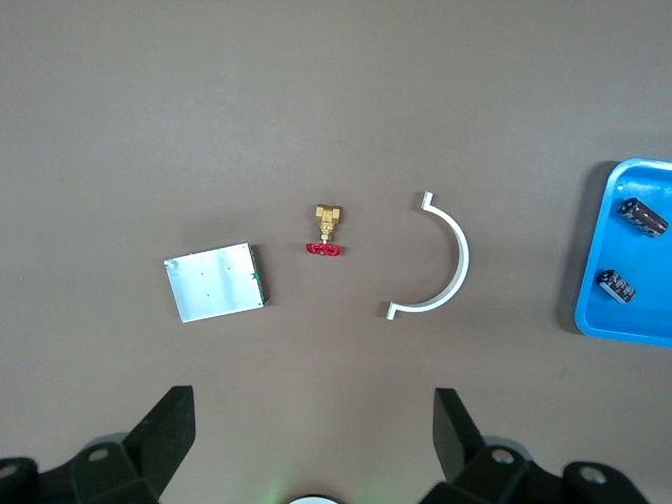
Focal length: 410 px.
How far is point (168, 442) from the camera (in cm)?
12.9
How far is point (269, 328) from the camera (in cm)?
65.0
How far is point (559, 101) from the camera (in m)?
0.576
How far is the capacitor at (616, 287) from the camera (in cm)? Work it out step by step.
True size ≈ 5.7 cm
Edges: (602, 273), (630, 300)
Apparent size = √((630 − 602)² + (300 − 273)²) = 39 px
Distance from the camera = focal length × true size / apparent size = 410 × 5.7 / 39 = 59.9 cm
